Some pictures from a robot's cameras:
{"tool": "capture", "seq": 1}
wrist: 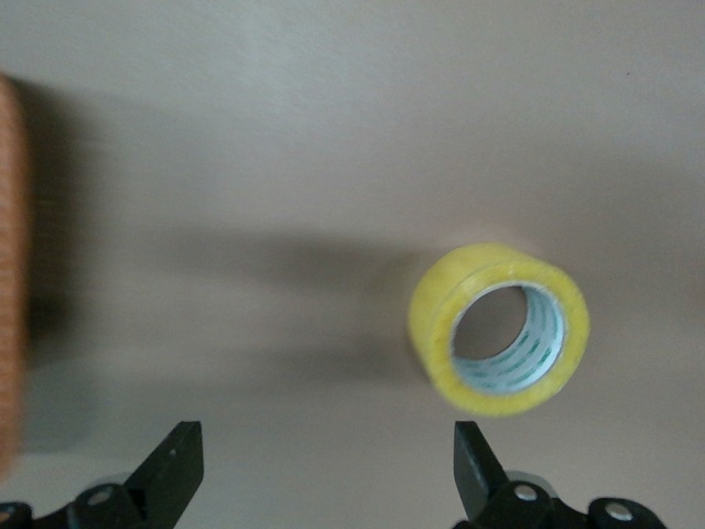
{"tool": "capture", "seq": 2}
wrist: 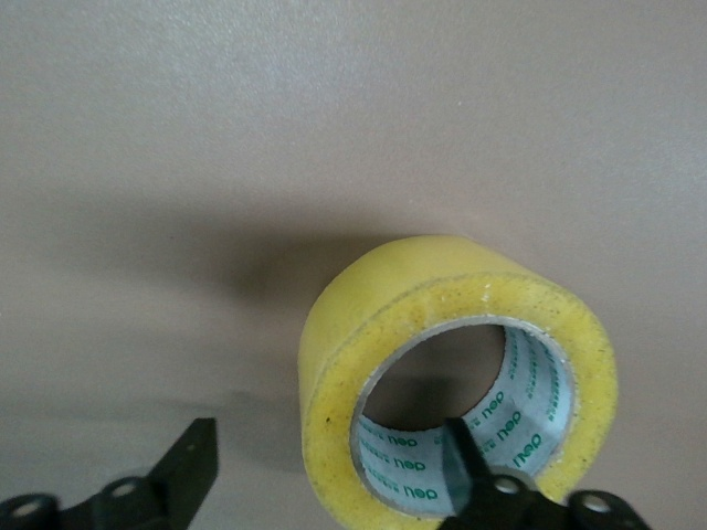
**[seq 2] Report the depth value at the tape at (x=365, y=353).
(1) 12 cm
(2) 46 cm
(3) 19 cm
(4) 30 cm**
1

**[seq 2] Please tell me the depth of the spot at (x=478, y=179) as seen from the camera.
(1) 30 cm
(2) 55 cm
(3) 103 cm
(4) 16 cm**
4

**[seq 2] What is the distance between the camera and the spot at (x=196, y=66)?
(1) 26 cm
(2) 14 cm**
2

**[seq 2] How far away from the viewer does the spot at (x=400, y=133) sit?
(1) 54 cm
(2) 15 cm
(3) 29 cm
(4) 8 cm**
2

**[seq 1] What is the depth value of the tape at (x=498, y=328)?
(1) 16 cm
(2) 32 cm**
2

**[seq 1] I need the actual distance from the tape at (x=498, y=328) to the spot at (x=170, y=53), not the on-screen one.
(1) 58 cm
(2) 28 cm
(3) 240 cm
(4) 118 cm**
2

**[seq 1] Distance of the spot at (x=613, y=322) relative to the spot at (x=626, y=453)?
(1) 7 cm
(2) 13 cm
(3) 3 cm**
2

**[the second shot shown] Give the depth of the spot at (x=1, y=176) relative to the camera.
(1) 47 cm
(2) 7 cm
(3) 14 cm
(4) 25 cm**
3

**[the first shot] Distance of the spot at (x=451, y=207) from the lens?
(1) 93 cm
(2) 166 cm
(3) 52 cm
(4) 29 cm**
4

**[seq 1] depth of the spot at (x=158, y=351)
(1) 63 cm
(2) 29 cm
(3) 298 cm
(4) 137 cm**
2

